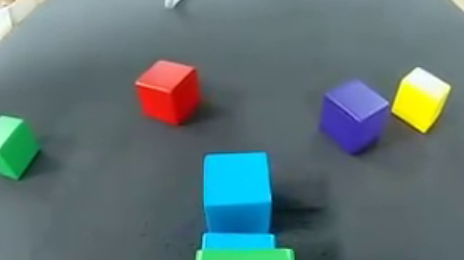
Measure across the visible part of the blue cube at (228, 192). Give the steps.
True span ≈ 2.9 cm
Endpoints: (204, 192), (270, 192)
Apparent span = 270 - 204 = 66 px
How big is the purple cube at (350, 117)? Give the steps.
True span ≈ 4.0 cm
Endpoints: (333, 138), (374, 90)
Apparent span = sqrt((374 - 333)^2 + (138 - 90)^2) = 63 px
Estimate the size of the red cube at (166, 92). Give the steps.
True span ≈ 3.9 cm
Endpoints: (160, 119), (174, 63)
Apparent span = sqrt((174 - 160)^2 + (119 - 63)^2) = 58 px
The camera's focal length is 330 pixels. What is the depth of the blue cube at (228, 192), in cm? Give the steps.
Depth = focal length * true span / apparent span = 330 * 2.9 / 66 = 14.5 cm
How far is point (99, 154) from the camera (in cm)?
20.1
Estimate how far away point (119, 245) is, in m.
0.16
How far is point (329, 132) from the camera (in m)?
0.21
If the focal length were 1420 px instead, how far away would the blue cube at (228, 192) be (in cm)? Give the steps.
Depth = focal length * true span / apparent span = 1420 * 2.9 / 66 = 62.4 cm
